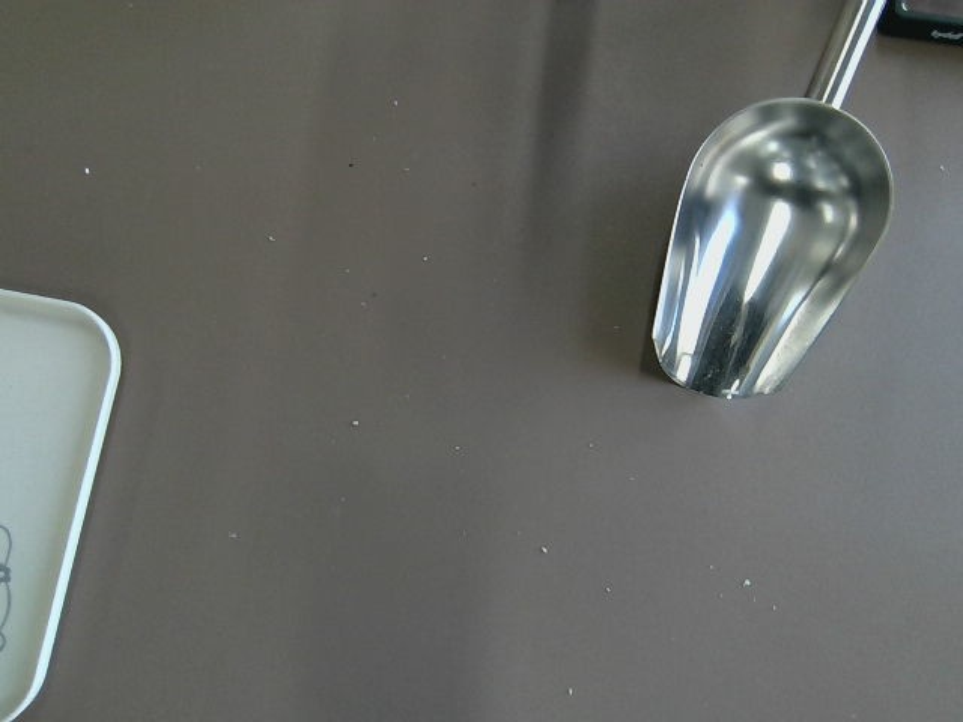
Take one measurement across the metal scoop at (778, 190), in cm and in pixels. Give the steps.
True size ≈ 9.7 cm
Edges: (704, 144), (873, 249)
Size in pixels = sqrt((873 - 704)^2 + (249 - 144)^2) = 199 px
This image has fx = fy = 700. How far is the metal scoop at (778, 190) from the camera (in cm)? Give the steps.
Depth = focal length * true size / size in pixels = 700 * 9.7 / 199 = 34.1 cm
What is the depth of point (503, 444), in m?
0.365
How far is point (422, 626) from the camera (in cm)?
35.4
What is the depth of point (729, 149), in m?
0.348
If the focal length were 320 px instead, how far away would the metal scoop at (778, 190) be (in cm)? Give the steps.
Depth = focal length * true size / size in pixels = 320 * 9.7 / 199 = 15.6 cm
